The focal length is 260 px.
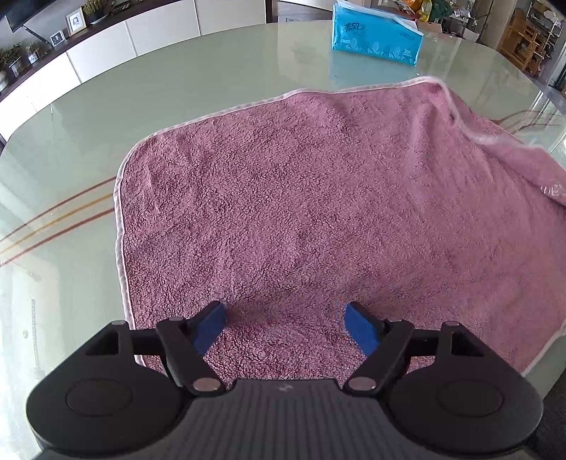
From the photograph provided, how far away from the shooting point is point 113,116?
27.7 centimetres

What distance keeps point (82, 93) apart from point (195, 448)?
568 mm

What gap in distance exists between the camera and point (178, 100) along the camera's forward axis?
27.8 cm

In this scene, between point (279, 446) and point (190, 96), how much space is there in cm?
34.8

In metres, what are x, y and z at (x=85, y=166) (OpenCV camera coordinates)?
(-0.237, -0.096, 0.240)

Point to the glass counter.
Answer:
[212, 71]

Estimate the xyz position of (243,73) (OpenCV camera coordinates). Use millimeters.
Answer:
(-55, -231, 298)

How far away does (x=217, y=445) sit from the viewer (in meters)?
0.042

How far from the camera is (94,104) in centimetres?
30.2

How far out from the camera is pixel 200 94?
28.0 cm

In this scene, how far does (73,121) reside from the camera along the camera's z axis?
28.8 centimetres

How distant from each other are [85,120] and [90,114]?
0.040 feet

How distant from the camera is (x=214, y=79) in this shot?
0.966 feet

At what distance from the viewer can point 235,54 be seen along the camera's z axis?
1.076ft
